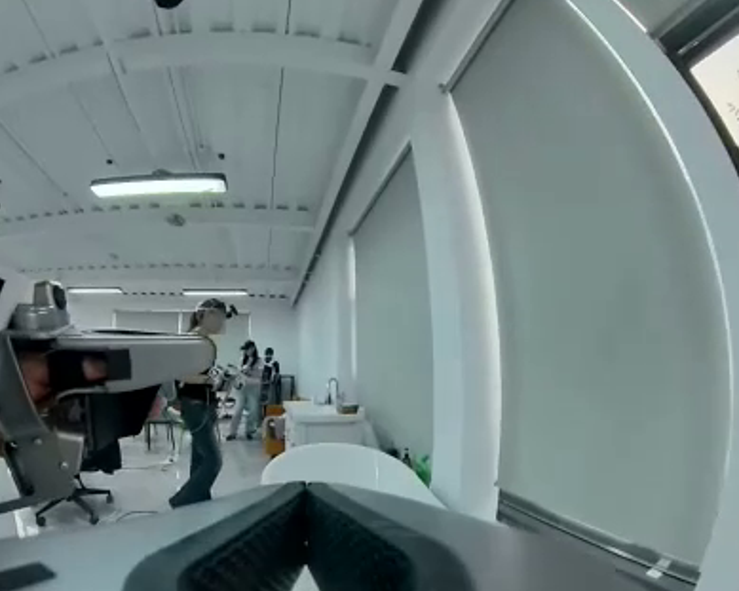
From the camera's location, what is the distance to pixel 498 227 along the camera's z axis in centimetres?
112.0

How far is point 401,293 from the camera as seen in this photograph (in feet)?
5.951

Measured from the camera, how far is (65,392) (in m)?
0.103

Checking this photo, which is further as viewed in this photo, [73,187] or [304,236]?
[304,236]

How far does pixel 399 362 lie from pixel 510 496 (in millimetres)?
970

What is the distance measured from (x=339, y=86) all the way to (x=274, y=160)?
0.809 m

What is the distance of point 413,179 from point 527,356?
1229 millimetres

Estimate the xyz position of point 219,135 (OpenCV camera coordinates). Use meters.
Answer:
(-1.009, -1.182, 1.793)

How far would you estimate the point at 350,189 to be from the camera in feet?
7.917

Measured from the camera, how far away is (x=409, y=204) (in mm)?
1786

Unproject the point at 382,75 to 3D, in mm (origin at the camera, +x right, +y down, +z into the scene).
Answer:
(115, -1196, 1438)

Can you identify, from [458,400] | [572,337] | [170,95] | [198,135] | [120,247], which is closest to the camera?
[572,337]

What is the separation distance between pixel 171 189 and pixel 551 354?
239.2cm

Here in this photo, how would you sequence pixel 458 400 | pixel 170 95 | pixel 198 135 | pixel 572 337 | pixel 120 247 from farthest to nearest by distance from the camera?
1. pixel 120 247
2. pixel 198 135
3. pixel 170 95
4. pixel 458 400
5. pixel 572 337

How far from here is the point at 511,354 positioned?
100.5 centimetres

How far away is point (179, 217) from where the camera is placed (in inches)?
83.66

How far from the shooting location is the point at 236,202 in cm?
255.7

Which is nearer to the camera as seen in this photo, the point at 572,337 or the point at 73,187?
the point at 572,337

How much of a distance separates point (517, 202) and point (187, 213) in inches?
106.11

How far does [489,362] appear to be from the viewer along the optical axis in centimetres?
105.7

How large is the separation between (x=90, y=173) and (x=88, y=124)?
1.978 ft

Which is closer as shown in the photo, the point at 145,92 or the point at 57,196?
the point at 145,92

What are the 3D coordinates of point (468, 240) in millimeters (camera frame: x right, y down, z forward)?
(393, -221, 1164)
